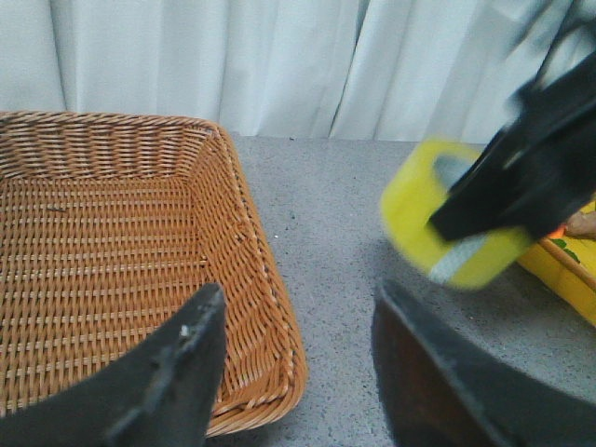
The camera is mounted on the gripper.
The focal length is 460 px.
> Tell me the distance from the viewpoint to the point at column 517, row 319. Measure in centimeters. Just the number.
43.1
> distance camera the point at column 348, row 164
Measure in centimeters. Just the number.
62.0
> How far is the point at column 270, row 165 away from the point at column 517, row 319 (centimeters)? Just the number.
32.0
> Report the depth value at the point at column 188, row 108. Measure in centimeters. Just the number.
58.7
